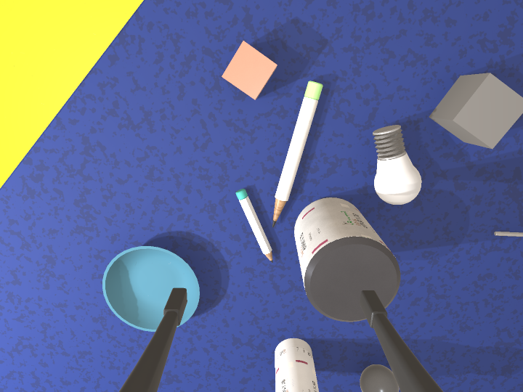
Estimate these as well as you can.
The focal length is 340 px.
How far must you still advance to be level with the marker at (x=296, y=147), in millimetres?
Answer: 177
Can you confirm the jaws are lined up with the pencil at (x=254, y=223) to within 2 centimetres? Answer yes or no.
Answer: No.
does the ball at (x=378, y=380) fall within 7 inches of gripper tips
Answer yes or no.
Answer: No.
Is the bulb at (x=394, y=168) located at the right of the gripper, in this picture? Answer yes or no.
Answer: Yes.
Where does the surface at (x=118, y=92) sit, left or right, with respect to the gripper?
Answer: left
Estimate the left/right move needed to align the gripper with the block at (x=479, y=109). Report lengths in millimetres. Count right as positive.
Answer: 177
